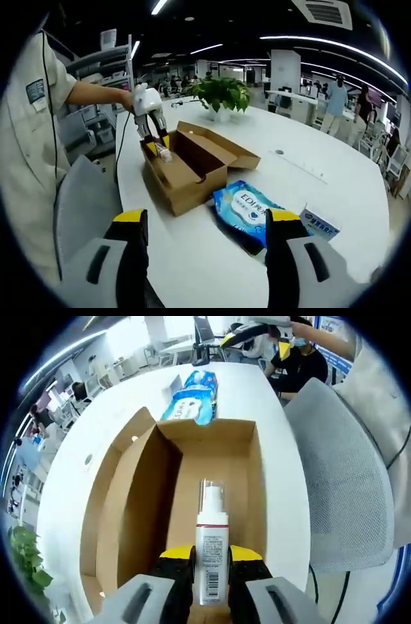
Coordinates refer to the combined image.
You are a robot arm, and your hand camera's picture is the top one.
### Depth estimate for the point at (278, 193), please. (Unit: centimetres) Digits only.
33.5

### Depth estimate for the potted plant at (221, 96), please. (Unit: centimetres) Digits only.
71.9

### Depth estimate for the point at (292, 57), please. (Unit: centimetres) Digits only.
357.1

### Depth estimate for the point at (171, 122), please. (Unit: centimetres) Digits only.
89.0

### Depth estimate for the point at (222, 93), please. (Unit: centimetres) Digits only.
71.1

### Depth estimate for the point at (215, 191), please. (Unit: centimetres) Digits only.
33.2

